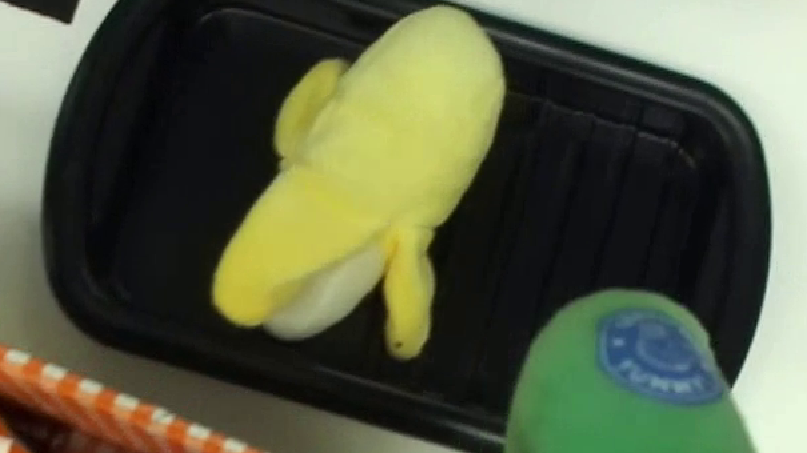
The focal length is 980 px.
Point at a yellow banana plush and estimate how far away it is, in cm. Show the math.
Location: (384, 124)
Opposite edges: (312, 333), (417, 12)
Size in pixels = √((417 − 312)² + (333 − 12)²) = 338 px
Physical size ≈ 11.4 cm
Distance = focal length × physical size / size in pixels = 980 × 11.4 / 338 = 33.1 cm
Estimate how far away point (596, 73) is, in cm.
36.1
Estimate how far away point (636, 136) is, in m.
0.382
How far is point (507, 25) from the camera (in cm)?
35.9
